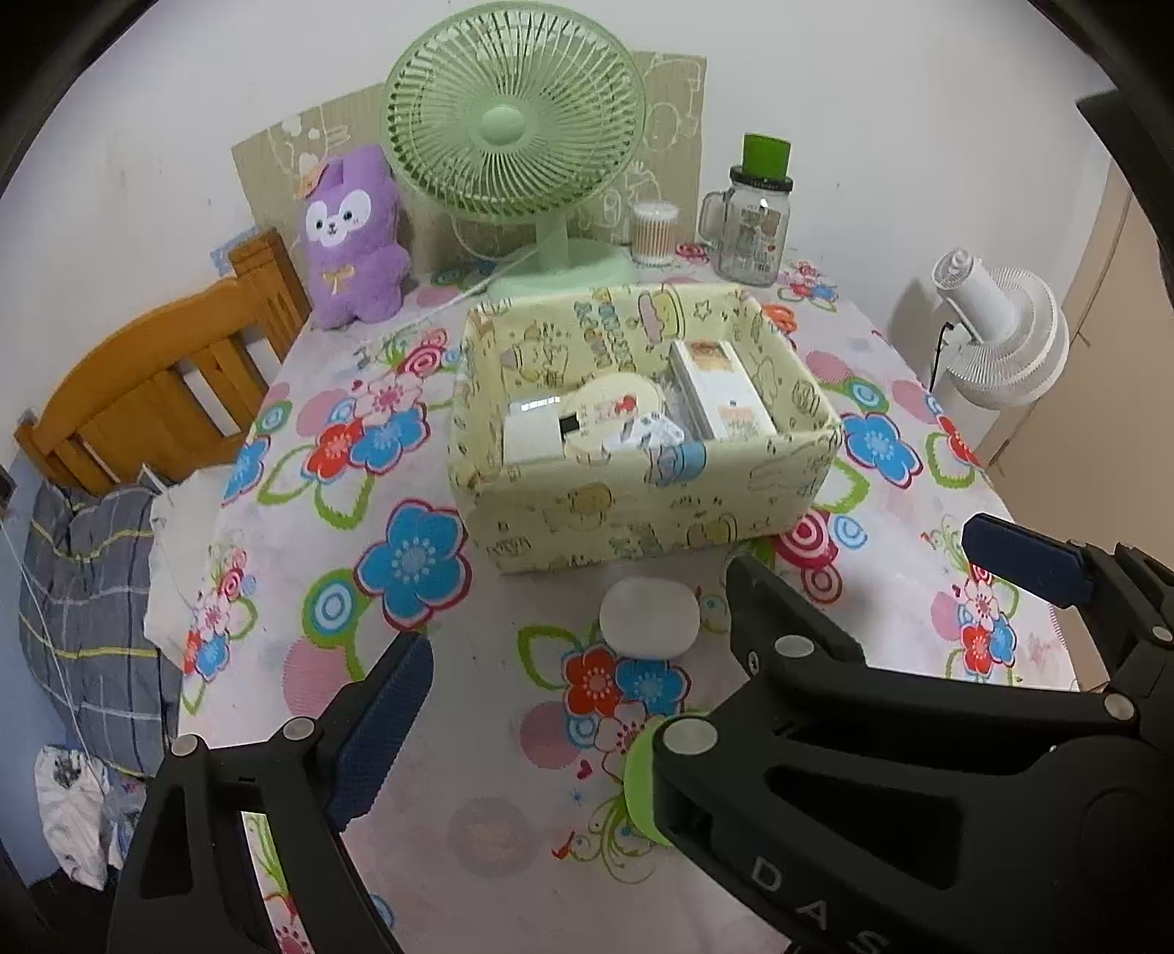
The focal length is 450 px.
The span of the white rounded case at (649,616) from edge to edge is 5.6 centimetres.
